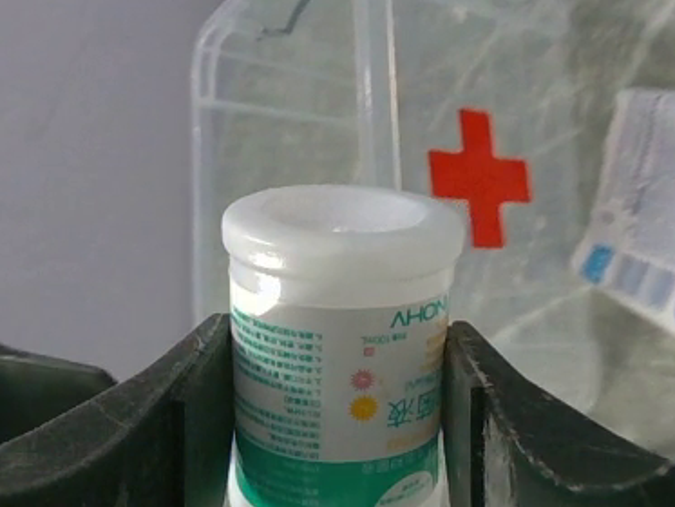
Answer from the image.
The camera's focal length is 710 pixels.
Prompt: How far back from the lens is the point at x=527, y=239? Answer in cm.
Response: Approximately 31.7 centimeters.

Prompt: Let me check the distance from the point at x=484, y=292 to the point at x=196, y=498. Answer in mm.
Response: Somewhere around 270 millimeters.

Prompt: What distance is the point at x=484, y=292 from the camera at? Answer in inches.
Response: 14.2 inches or so.

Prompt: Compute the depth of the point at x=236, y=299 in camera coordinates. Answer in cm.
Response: 13.1 centimeters, roughly.

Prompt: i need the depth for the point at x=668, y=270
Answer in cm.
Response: Around 25.8 centimeters.

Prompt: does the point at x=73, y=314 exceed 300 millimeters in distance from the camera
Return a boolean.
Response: True

